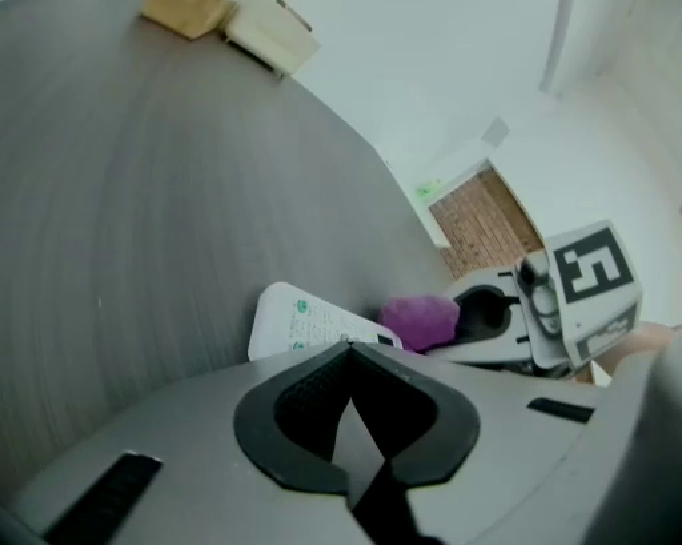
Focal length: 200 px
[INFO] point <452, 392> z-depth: 0.061 m
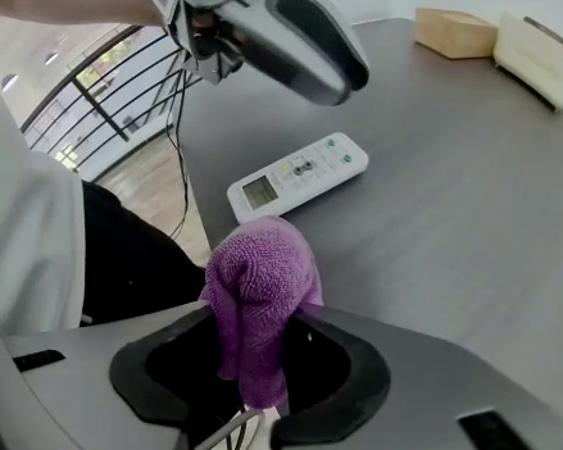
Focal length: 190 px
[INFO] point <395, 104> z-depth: 0.220 m
